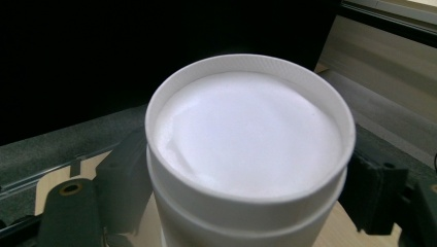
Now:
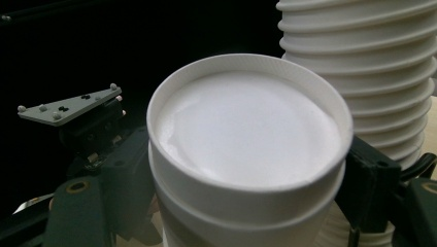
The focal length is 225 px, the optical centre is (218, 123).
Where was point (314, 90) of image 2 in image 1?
moved
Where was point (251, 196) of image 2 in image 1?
moved
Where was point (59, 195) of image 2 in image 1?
on the gripper
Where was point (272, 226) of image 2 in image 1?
moved
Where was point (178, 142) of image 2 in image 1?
moved
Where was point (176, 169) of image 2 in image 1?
moved
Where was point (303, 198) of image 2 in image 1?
on the gripper
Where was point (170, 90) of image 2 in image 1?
moved
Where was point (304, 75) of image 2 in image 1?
moved
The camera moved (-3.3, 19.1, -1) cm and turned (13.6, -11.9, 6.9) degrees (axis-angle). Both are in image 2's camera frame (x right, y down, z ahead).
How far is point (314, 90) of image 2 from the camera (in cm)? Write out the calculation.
Match in image 1: it moved, so can't triangulate
Depth by eye ≈ 8.4 cm
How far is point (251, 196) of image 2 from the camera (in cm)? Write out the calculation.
Match in image 1: it moved, so can't triangulate
Depth by eye ≈ 5.4 cm
